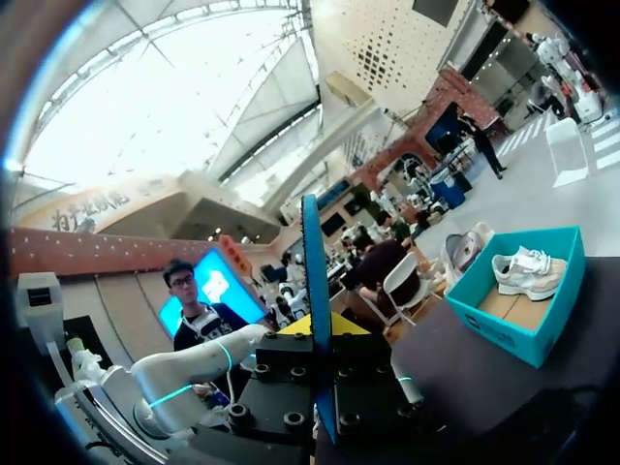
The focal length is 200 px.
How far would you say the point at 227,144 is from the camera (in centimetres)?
558.4

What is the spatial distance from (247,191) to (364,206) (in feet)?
14.768

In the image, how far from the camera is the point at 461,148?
492.8 centimetres

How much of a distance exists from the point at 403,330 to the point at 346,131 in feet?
21.721

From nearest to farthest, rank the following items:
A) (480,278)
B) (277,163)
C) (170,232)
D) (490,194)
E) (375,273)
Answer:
(480,278), (375,273), (490,194), (170,232), (277,163)

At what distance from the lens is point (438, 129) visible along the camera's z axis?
5.120 m

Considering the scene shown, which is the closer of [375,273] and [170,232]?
[375,273]

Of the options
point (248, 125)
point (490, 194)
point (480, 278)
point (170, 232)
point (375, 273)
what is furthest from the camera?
point (248, 125)

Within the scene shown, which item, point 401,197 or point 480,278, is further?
point 401,197

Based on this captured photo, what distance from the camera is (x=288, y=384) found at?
0.204ft

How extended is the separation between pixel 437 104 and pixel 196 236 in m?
8.717

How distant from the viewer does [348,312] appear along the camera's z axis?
2256mm

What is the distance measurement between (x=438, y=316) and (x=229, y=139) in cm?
692.0

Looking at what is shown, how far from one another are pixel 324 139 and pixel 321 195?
6.937 feet

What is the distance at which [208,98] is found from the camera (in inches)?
156.70

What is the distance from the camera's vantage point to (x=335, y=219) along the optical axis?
7.257 meters

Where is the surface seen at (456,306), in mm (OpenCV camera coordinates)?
(381, 197, 474)

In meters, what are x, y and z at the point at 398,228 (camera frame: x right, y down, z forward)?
(1.101, -0.148, 2.892)

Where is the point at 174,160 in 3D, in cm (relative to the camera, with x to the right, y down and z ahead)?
(-431.4, -224.3, 440.3)

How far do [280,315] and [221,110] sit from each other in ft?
19.339

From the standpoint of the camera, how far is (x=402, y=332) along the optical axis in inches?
78.18

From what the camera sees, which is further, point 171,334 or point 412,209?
point 412,209

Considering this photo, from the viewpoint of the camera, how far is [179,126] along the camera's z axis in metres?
3.861
